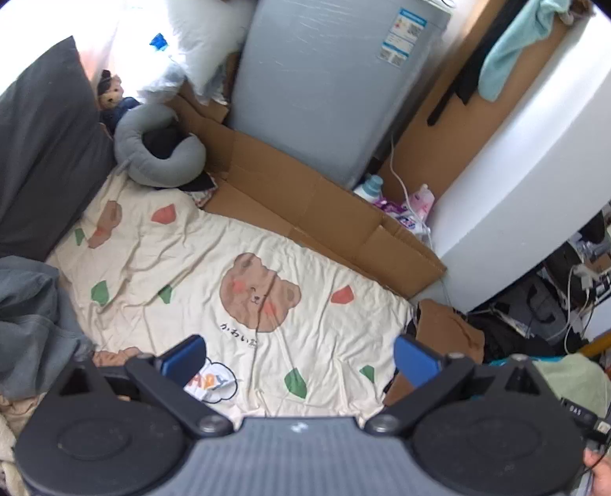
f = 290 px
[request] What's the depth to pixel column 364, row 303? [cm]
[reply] ~84.2 cm
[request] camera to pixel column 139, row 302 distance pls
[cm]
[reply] ~62.4 cm
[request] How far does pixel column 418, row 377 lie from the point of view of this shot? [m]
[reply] ~0.110 m
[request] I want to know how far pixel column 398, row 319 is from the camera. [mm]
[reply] ~838 mm
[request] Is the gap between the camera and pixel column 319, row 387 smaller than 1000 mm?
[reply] yes
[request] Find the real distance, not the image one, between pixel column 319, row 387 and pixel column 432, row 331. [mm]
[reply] ~346 mm
